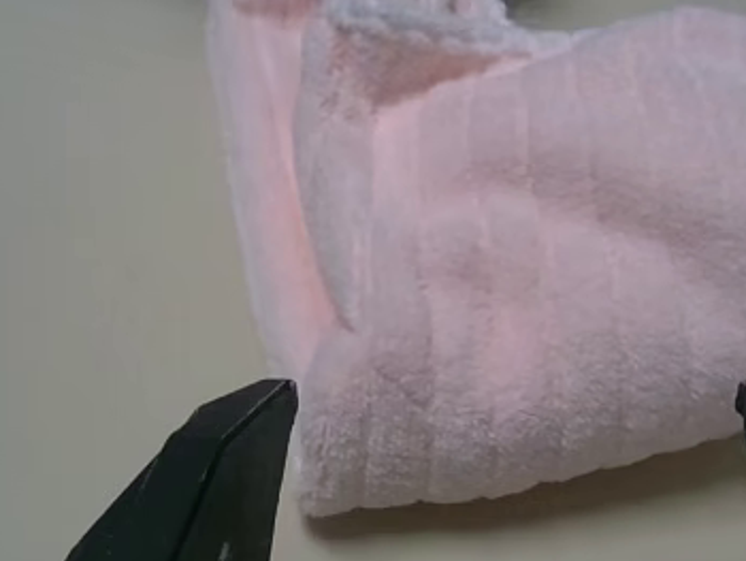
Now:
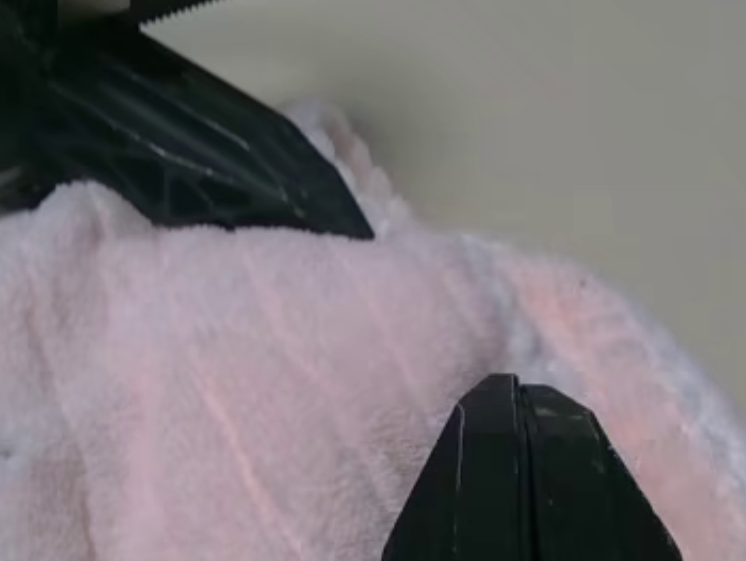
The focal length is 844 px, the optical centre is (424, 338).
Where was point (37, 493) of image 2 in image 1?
[357, 155]
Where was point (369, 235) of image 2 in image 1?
hidden
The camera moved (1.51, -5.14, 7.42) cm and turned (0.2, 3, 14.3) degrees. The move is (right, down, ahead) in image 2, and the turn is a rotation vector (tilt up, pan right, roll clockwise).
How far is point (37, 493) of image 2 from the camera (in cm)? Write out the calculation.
Match in image 1: (357, 155)
Lens distortion: small
With the camera's turn undone = (357, 155) rotated by (-0.2, -3, -14.3) degrees = (270, 185)
Parallax in y = 185 - 493 = -308 px
Pixels from centre = 185 - 338 = -153 px
Depth = (focal length * move down - pixels from centre * move ahead) / parallax = (844 * (-5.14) - (-153) * 7.42) / (-308) = (-4338.16 - (-1135.26)) / (-308) = -3202.9 / (-308) = 10.4 cm
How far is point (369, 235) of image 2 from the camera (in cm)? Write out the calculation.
Match in image 1: hidden, so can't triangulate
Depth ≈ 17.1 cm
